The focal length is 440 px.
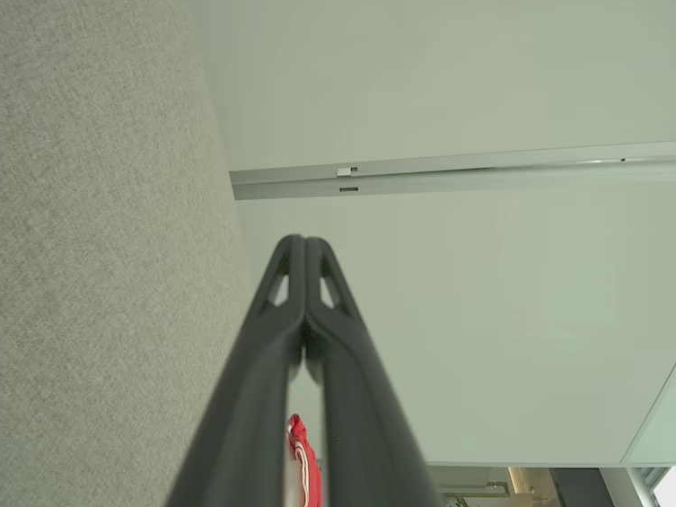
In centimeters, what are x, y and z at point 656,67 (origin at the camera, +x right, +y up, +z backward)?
(47.6, 27.9, -68.1)

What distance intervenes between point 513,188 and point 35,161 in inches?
30.64

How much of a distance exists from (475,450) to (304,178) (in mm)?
964

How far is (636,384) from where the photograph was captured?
1132 mm

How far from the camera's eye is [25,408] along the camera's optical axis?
16.1 cm

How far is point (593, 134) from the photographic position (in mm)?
743

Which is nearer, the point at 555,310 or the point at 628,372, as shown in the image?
the point at 555,310

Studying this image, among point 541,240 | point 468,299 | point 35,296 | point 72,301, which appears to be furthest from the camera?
point 468,299

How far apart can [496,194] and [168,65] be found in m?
0.660

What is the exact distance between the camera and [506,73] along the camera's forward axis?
2.206 ft

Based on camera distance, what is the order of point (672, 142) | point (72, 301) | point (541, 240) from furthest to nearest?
point (541, 240)
point (672, 142)
point (72, 301)

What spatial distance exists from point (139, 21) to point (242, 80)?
0.444m

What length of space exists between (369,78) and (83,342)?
59.3 centimetres

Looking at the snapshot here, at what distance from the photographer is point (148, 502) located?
0.251m

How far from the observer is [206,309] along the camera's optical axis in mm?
340

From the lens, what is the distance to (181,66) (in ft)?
1.009

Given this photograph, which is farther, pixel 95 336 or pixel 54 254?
pixel 95 336

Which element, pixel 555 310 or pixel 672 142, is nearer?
pixel 672 142

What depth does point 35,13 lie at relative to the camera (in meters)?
0.159

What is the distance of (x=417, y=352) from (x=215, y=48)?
0.789 metres

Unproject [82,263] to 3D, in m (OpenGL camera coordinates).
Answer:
(-0.118, -0.005, -0.192)

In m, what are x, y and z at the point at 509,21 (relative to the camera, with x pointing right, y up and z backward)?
(0.242, 0.329, -0.627)

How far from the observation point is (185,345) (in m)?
0.300
